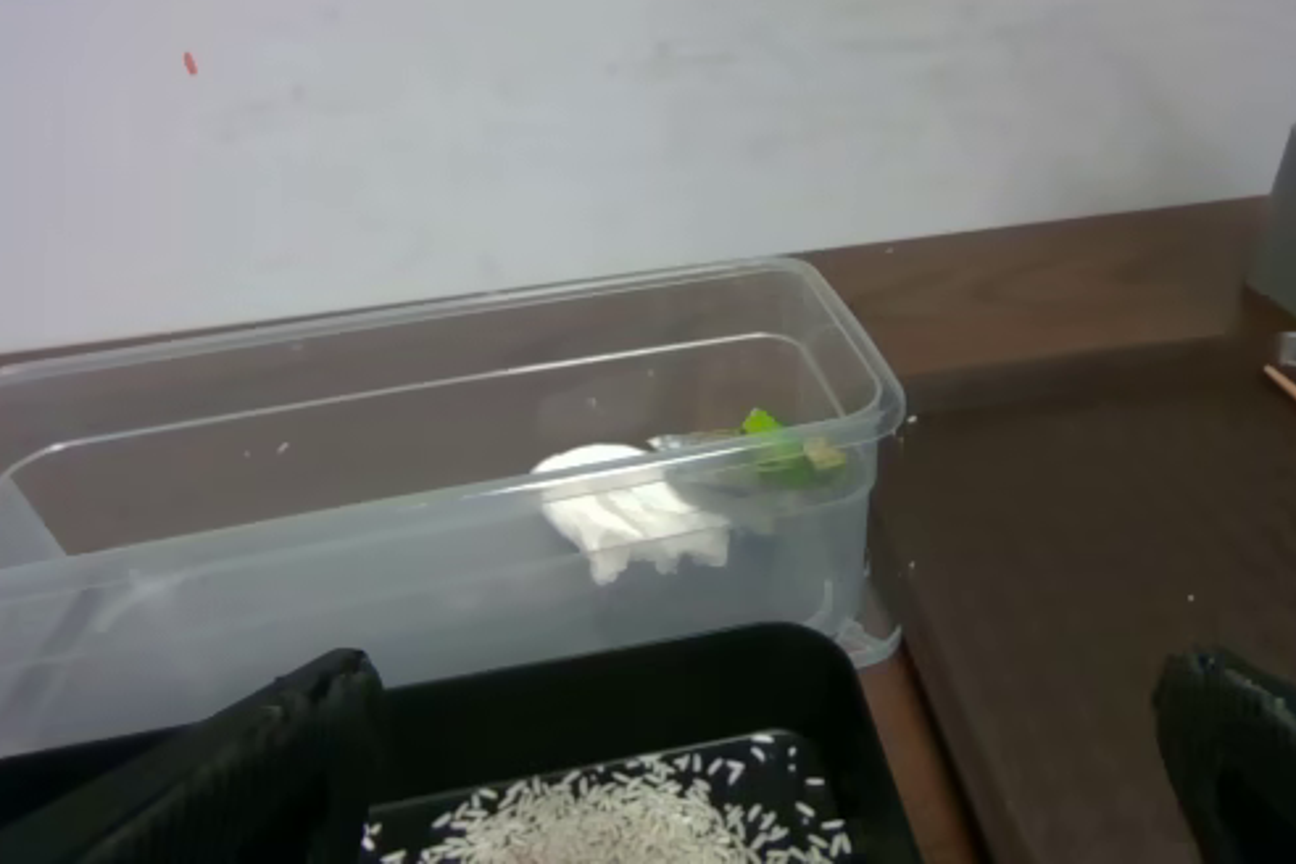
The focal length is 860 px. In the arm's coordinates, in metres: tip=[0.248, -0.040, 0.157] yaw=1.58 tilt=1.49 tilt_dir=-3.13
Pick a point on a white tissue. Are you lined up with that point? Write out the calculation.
White tissue: pixel (630, 522)
Where the gripper would land if lowered straight down: below the image
Error right in the image ~ -0.044 m
Error up in the image ~ 0.136 m
Image right, in the arm's axes = (cos(yaw), sin(yaw)) = (cos(1.58), sin(1.58)) = (-0.009, 1.000)
Image up, in the arm's axes = (-sin(yaw), cos(yaw)) = (-1.000, -0.009)
Move = error right * image right + error up * image up = -0.044 * (-0.009, 1.000) + 0.136 * (-1.000, -0.009) = (-0.136, -0.045) m
New position = tip + move = (0.248, -0.040) + (-0.136, -0.045) = (0.112, -0.085) m
Distance to move = sqrt((-0.136)**2 + (-0.045)**2) = 0.143 m
Lined up (within 0.02 m)? 0.143 >= 0.02, so no
